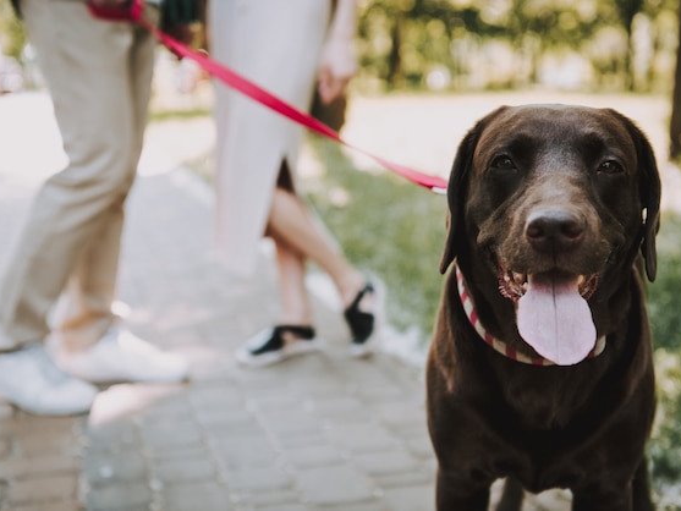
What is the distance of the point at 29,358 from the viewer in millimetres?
3687

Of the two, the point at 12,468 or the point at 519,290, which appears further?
the point at 12,468

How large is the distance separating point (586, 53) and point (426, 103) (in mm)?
24776

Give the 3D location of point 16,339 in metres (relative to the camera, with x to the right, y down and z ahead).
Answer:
(-1.35, 0.35, 3.68)

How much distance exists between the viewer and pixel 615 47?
43.1 m

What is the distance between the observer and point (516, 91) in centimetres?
3126

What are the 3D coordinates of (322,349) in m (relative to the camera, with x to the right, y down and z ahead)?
(-0.10, 0.49, 4.59)

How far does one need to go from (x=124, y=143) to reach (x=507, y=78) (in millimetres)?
42102

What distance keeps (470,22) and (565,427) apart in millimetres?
36820

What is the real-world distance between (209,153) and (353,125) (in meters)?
4.67

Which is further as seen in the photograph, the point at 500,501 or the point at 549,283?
the point at 500,501

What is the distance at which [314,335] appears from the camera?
4.48m

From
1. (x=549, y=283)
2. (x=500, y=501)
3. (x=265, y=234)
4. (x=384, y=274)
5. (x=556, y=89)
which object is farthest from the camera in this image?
(x=556, y=89)

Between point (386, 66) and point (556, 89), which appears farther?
point (386, 66)

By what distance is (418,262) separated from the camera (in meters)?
6.11

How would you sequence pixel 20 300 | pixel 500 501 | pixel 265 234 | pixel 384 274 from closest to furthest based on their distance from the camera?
pixel 500 501, pixel 20 300, pixel 265 234, pixel 384 274

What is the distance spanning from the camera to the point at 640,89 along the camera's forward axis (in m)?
35.0

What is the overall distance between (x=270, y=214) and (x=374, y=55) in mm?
38268

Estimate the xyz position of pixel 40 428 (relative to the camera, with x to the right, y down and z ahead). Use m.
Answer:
(-1.23, 0.71, 3.62)

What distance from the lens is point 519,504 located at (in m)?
2.86

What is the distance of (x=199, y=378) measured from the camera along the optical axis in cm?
427

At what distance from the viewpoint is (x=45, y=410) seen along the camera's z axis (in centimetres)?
368

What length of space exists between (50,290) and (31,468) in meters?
0.75
